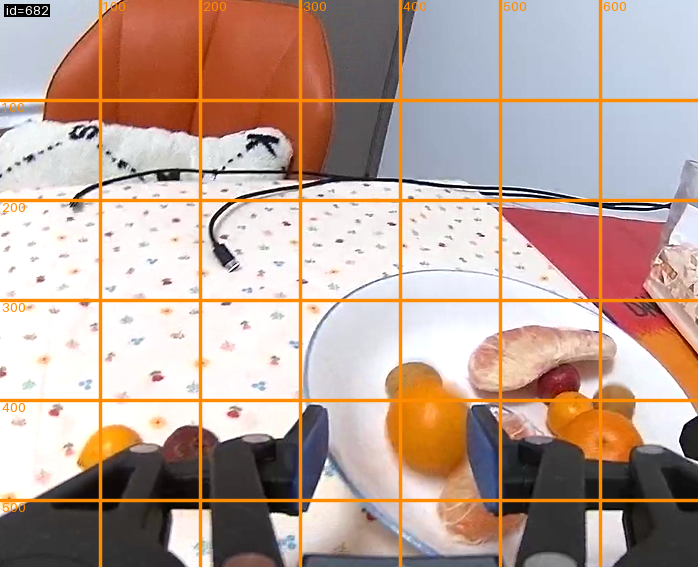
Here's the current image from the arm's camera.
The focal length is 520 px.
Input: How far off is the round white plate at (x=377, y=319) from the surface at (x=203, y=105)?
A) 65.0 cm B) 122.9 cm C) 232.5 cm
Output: A) 65.0 cm
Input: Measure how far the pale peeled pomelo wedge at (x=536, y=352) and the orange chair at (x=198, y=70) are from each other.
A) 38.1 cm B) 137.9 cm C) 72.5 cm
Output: C) 72.5 cm
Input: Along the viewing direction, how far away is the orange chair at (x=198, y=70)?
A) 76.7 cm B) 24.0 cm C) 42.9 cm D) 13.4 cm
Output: A) 76.7 cm
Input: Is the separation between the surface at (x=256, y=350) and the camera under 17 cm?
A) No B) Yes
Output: A) No
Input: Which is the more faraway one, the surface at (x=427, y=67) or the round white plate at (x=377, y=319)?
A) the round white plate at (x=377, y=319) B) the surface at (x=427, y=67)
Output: B) the surface at (x=427, y=67)
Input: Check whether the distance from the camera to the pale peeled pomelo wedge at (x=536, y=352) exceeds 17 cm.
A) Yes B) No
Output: A) Yes
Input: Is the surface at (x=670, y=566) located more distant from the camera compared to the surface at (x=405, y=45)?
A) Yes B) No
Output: B) No
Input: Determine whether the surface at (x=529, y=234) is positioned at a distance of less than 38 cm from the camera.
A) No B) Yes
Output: A) No
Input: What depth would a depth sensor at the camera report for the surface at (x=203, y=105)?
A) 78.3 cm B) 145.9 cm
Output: A) 78.3 cm
